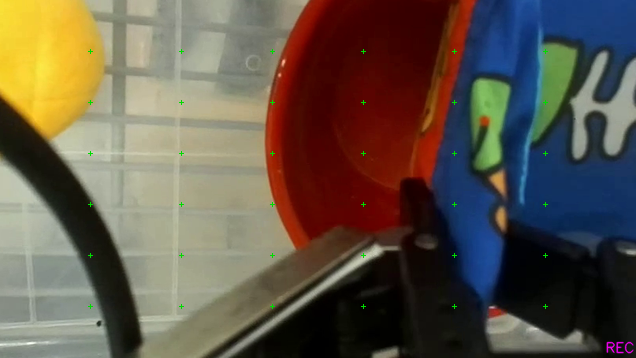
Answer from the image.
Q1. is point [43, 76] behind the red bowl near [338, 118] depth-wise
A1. no

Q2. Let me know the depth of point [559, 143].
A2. 13.5 cm

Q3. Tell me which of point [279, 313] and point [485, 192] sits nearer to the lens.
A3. point [279, 313]

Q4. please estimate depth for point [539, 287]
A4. 13.0 cm

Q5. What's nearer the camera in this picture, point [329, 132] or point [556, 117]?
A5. point [556, 117]

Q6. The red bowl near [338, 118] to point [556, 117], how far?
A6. 11.8 cm

